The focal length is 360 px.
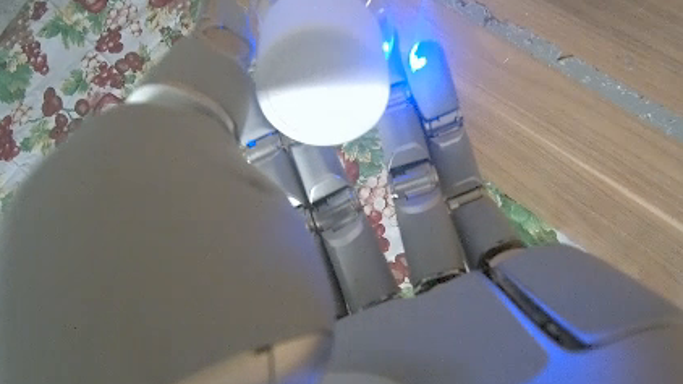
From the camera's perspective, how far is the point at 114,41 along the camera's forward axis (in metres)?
0.709

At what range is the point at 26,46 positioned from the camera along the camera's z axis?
0.755 meters

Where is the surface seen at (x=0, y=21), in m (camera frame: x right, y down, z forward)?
(-0.662, -0.304, 0.786)

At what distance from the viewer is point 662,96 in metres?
0.210

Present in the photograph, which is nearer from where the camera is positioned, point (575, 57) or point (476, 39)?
point (575, 57)

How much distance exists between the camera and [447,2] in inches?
11.15

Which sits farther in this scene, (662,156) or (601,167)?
(601,167)

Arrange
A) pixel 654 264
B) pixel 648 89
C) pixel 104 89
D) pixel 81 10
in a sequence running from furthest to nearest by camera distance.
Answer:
pixel 81 10
pixel 104 89
pixel 654 264
pixel 648 89

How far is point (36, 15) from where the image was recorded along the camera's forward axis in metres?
0.772

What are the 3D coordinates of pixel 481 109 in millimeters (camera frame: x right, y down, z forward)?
(145, -78, 366)

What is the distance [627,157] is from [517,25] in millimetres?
132

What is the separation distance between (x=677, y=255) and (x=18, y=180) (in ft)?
3.084

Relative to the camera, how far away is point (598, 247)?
16.29 inches

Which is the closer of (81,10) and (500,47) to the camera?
(500,47)

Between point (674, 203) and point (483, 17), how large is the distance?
0.676 feet

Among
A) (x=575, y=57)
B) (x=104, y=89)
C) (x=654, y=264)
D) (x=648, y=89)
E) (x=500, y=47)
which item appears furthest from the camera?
(x=104, y=89)

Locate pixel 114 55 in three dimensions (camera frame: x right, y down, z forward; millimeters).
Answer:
(-404, -223, 699)

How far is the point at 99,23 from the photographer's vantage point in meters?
0.729

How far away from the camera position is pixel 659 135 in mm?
232

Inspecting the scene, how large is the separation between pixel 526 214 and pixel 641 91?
27.8 cm

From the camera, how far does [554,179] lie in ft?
1.199

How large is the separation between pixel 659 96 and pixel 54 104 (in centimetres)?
86.2

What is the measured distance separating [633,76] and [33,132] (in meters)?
0.866
